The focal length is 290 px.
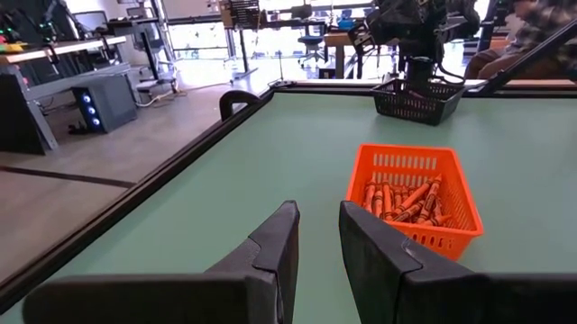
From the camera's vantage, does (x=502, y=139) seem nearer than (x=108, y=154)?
Yes

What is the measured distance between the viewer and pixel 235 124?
2.074 feet

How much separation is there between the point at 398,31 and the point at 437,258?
55.8 centimetres

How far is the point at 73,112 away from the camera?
3.381 m

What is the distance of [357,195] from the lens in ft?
1.079

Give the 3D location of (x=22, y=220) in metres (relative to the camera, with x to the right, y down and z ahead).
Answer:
(-1.587, 0.335, 1.704)

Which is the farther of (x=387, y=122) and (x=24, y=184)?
(x=24, y=184)

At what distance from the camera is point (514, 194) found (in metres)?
0.346

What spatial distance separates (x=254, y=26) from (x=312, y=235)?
9.466 feet

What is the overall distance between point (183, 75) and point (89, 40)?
1.115 metres

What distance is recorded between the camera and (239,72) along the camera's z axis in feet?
11.986

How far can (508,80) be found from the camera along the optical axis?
2.310 feet

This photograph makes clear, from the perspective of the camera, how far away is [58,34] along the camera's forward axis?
2.840 meters

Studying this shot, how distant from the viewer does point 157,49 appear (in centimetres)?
344.5

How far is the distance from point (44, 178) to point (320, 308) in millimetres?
2680

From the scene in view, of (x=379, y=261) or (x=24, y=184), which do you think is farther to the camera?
(x=24, y=184)

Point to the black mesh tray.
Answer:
(416, 102)

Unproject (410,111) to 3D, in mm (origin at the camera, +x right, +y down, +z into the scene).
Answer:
(237, -106, 578)
